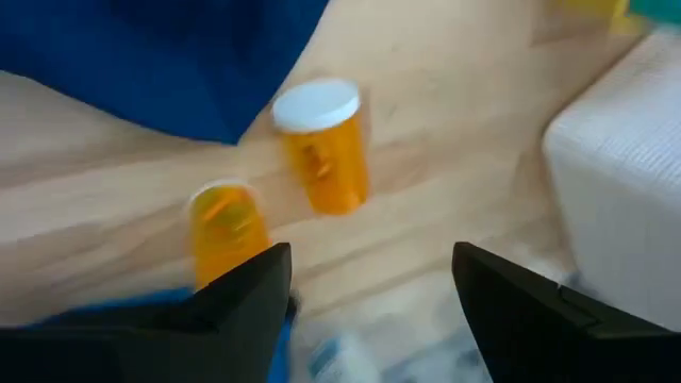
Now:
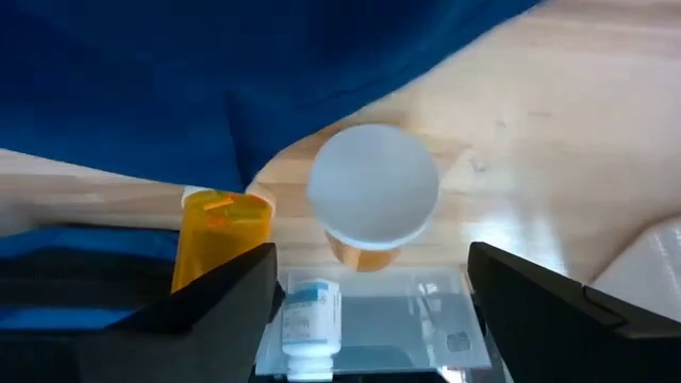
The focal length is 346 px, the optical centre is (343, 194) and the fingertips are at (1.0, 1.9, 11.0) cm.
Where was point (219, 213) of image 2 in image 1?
[220, 222]
